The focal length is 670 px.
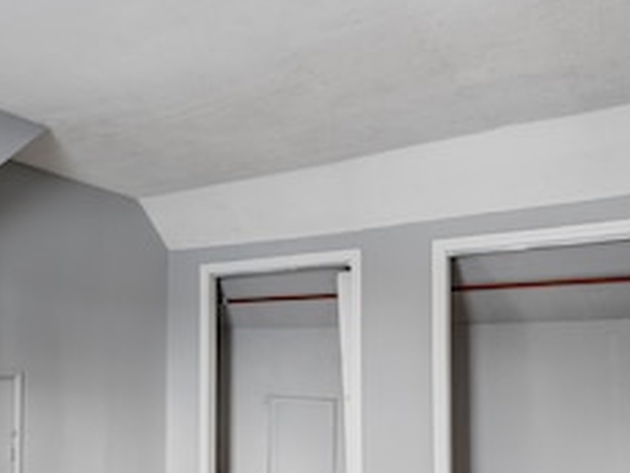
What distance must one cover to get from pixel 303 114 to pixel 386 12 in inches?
37.6

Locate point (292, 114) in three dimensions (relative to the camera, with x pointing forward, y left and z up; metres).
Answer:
(3.56, 0.16, 0.57)

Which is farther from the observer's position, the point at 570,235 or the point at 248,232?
the point at 248,232

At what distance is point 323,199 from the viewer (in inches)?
181

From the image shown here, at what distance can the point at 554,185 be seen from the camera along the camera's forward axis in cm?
419

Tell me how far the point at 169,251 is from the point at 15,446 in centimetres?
208

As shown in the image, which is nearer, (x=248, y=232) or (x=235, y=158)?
(x=235, y=158)

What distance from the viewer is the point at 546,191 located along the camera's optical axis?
4214 millimetres

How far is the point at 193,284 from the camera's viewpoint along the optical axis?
16.9 feet

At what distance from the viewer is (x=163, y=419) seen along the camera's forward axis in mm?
5017

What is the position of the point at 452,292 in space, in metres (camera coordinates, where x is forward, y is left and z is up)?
(4.81, -0.79, -0.40)

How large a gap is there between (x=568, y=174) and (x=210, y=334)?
2.41 meters

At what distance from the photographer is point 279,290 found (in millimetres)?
5418

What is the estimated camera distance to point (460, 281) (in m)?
4.83

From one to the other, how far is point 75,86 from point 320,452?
3513 mm

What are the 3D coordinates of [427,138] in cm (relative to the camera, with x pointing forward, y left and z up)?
(409, -51, 48)

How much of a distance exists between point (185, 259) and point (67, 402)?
155cm

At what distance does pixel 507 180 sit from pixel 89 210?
2499mm

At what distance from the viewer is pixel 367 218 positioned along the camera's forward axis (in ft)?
15.1

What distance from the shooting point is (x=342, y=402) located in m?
5.34
